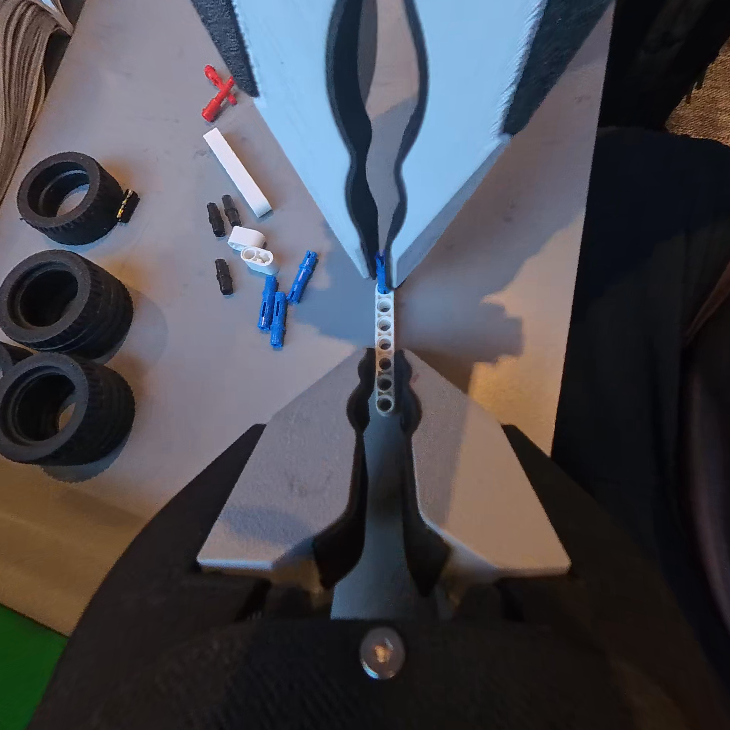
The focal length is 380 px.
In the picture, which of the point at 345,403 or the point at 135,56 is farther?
the point at 135,56

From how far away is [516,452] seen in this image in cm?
8.4

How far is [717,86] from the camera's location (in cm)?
94.5

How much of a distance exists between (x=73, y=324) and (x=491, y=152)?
0.534 ft

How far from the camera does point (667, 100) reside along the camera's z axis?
765 mm

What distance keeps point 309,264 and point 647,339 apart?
207 mm

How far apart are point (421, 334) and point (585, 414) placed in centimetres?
15.0

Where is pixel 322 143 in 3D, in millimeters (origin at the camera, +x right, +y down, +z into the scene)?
(-11, -56, 101)

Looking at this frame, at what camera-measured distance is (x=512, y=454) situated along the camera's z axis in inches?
3.29

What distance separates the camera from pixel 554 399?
0.140 m

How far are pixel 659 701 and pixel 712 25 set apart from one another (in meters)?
1.001

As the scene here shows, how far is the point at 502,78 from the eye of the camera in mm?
79

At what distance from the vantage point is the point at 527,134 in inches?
6.95

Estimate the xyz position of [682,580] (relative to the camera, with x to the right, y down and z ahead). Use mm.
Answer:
(176, 120, 192)

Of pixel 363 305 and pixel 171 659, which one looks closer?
pixel 171 659

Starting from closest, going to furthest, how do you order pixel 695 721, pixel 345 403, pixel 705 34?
pixel 695 721
pixel 345 403
pixel 705 34

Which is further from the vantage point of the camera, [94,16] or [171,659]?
[94,16]

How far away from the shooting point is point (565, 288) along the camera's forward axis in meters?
0.152

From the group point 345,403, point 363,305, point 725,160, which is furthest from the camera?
point 725,160

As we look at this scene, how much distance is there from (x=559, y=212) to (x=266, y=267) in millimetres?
129

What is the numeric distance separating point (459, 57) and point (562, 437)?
0.230 meters

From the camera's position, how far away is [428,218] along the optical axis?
0.109m

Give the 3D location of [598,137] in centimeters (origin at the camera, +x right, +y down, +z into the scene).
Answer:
(16.8, -16.2, 27.2)
